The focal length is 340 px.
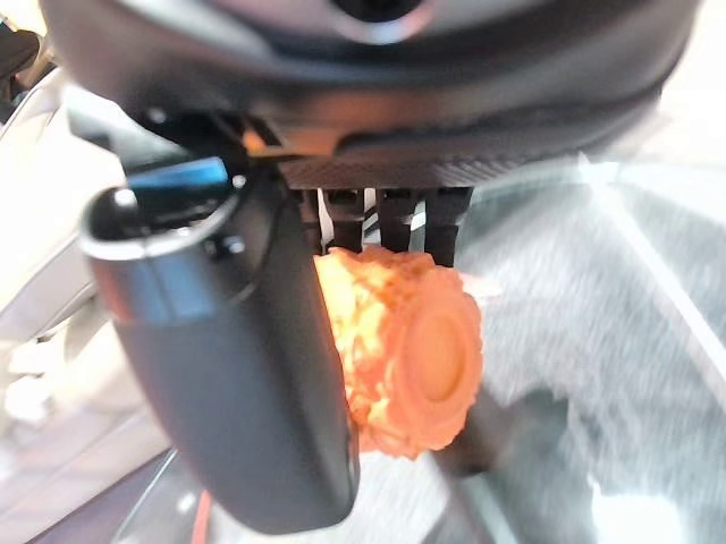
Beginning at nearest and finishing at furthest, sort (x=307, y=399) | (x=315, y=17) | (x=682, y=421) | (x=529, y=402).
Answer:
(x=315, y=17) < (x=307, y=399) < (x=682, y=421) < (x=529, y=402)

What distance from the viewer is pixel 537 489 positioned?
0.479 feet

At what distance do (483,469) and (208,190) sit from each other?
0.171 meters

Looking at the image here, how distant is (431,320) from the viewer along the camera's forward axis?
10.1 cm

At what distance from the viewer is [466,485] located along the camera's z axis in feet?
0.535

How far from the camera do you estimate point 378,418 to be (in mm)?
88

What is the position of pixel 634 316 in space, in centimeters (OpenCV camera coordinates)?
(12.0, 1.5, 14.6)

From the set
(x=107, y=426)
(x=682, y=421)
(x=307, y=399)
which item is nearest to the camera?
(x=307, y=399)

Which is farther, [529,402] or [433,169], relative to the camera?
[529,402]

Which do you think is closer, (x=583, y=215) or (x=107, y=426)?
(x=583, y=215)

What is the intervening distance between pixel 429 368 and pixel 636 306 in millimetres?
112

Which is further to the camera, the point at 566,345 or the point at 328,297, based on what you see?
the point at 566,345

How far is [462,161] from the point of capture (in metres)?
0.062

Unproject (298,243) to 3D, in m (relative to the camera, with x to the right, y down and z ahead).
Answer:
(-0.011, -0.007, 0.061)

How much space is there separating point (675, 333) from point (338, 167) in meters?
0.156

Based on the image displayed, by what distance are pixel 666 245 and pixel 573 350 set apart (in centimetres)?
6.1

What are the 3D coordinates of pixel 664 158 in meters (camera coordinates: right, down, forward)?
(0.147, -0.060, 0.161)

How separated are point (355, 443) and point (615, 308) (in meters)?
0.137

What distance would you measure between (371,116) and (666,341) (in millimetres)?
159

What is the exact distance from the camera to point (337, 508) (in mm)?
75

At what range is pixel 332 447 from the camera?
0.234 ft

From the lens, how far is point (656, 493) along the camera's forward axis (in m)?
0.123

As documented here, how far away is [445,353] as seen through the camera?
0.341ft
